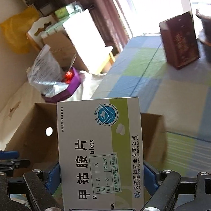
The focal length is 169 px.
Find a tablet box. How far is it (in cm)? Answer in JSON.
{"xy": [100, 147], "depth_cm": 11.9}
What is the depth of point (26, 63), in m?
1.486
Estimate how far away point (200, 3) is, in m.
1.054
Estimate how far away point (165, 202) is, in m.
0.063
